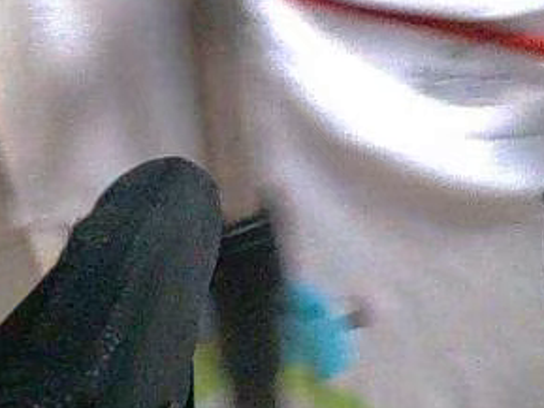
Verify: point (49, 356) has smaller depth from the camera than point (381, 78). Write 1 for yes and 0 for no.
1
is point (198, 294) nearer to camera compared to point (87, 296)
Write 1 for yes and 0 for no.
0
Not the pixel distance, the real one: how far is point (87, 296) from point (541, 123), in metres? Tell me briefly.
Going straight from point (87, 296) to point (541, 123) covers 0.204 metres.
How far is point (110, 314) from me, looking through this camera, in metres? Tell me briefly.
Point (110, 314) appears at a camera distance of 0.069 metres.
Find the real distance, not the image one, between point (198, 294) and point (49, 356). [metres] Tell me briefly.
A straight line from point (198, 294) to point (49, 356) would be 0.032 metres long.
